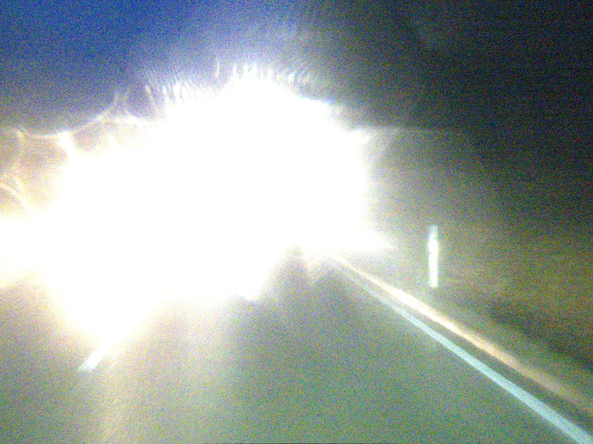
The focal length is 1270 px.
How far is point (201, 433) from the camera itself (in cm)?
822

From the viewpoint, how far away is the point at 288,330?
14547 millimetres

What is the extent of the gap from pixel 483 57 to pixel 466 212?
4.44 meters

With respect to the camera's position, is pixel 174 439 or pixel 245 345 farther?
pixel 245 345

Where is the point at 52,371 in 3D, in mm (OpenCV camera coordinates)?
(-2130, 1299, 11100)

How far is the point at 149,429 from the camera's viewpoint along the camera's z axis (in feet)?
27.2

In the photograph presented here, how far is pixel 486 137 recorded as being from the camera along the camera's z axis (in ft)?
113

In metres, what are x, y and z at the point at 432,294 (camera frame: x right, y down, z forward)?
(1.99, 1.05, 18.54)

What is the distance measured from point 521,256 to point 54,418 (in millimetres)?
13751

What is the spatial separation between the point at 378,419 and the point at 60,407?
2279 millimetres

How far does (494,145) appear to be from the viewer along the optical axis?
34383mm

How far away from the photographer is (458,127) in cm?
4329

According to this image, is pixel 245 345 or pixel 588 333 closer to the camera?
pixel 245 345

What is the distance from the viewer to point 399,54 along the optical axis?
47.2 metres

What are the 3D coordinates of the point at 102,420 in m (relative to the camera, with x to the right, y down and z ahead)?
(-1.32, 1.34, 8.67)

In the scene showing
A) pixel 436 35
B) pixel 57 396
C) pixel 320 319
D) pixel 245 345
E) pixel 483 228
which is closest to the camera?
pixel 57 396

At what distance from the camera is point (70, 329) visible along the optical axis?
14695mm

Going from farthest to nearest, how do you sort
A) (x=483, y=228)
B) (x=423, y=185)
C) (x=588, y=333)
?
1. (x=423, y=185)
2. (x=483, y=228)
3. (x=588, y=333)

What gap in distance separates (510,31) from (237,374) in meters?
22.6

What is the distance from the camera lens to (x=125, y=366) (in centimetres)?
1147

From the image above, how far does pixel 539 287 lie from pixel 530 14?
14.7 m

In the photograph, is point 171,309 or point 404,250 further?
point 404,250

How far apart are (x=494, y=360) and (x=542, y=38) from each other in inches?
721
